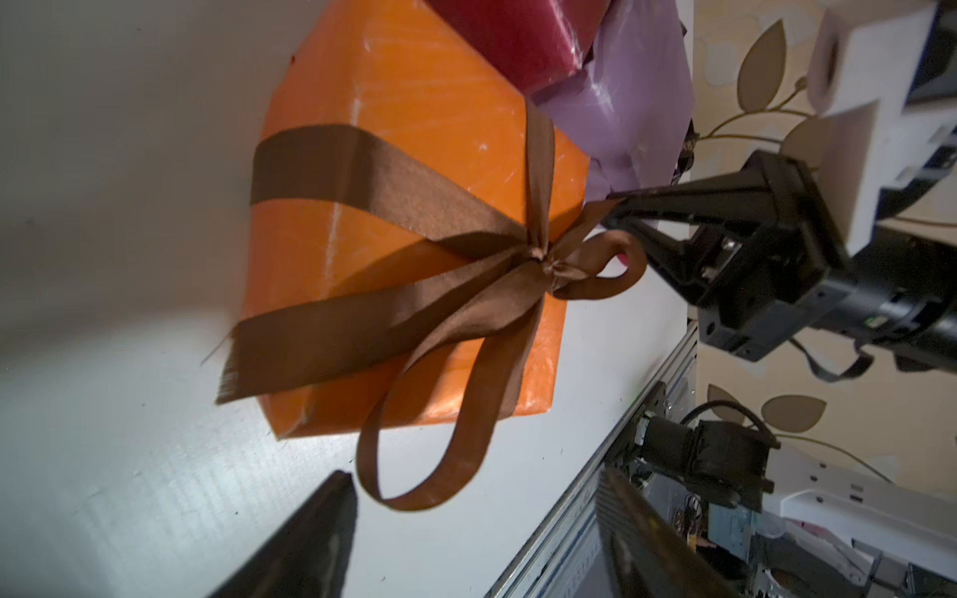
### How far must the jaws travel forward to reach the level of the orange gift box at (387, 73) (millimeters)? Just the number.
57

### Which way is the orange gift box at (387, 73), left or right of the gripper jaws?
left

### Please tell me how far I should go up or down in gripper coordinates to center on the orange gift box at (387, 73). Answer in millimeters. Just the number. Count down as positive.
-99

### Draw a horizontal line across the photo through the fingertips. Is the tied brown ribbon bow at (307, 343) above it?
yes

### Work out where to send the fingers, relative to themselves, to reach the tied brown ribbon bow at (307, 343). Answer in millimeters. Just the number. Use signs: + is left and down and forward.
+48, -35, +16

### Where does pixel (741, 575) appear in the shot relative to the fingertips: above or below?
below

